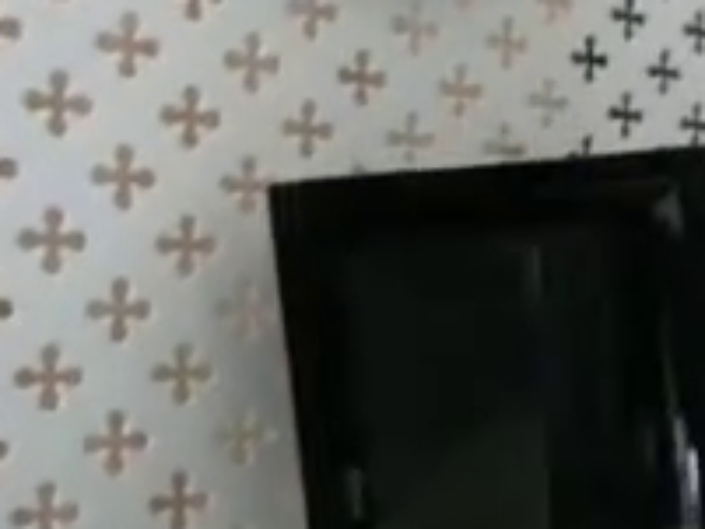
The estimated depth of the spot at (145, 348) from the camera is 0.144 metres.
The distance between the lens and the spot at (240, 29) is 0.149 metres.
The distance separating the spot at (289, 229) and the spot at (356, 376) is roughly 0.020 metres.
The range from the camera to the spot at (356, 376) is 0.145 metres.
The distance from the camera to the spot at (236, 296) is 0.149 metres.
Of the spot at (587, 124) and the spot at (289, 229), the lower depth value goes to the spot at (289, 229).
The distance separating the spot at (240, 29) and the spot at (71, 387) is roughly 0.049 metres.
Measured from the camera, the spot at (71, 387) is 0.139 metres away.
